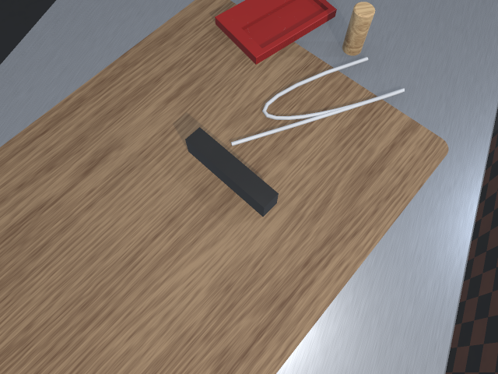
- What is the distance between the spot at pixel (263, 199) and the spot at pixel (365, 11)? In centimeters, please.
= 22.3
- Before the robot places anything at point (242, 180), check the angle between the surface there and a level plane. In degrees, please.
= 0
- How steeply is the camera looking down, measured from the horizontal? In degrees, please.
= 65
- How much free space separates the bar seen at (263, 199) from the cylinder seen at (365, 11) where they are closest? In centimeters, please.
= 19.1
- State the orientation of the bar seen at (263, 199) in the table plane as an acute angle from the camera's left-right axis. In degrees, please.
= 43
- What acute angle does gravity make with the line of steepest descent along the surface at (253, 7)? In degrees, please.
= 90
